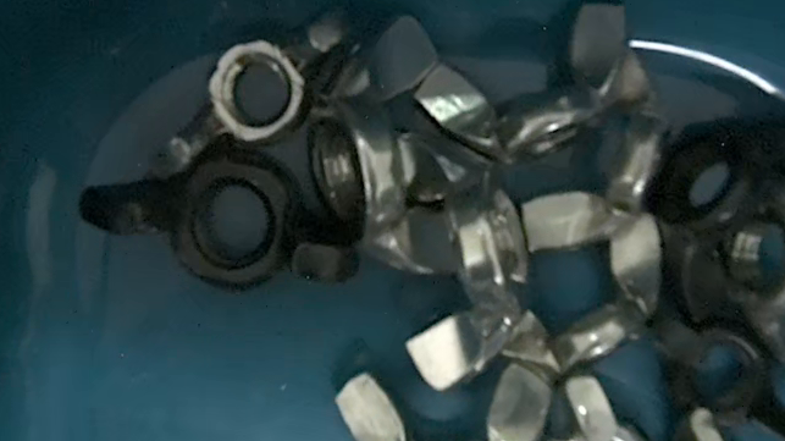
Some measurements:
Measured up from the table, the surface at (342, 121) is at 15 mm.
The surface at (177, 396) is 0 mm above the table.
